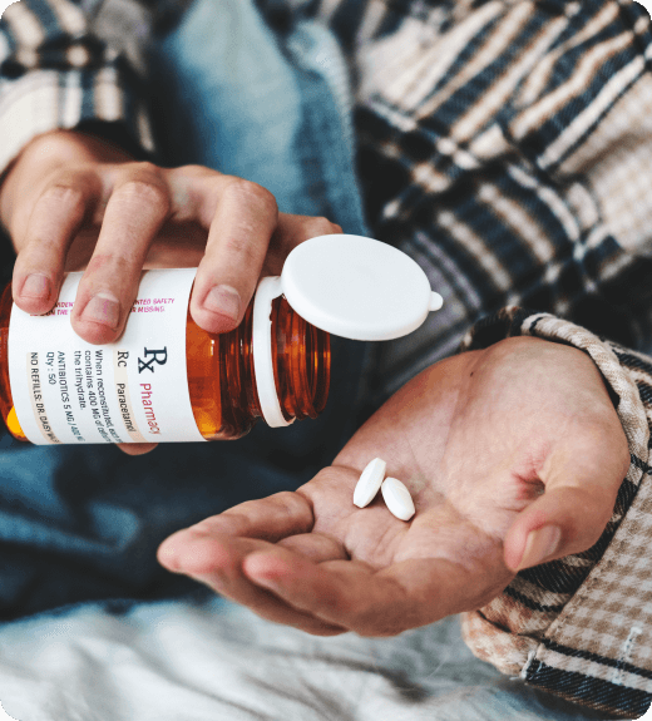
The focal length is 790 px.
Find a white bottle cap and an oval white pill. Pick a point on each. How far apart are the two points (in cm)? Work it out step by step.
White bottle cap: at (340, 300), depth ~ 23.9 cm
Oval white pill: at (369, 483), depth ~ 25.2 cm
Offset across the image ~ 5.8 cm
Depth offset = 25.2 - 23.9 = 1.3 cm
Straight-line distance = sqrt(offset across the image**2 + depth offset**2) = sqrt(5.8**2 + 1.3**2) = 5.9 cm
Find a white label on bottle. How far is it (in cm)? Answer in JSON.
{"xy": [105, 371], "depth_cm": 23.9}
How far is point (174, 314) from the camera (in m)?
0.24
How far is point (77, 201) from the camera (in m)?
0.28
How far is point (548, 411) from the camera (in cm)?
24.3
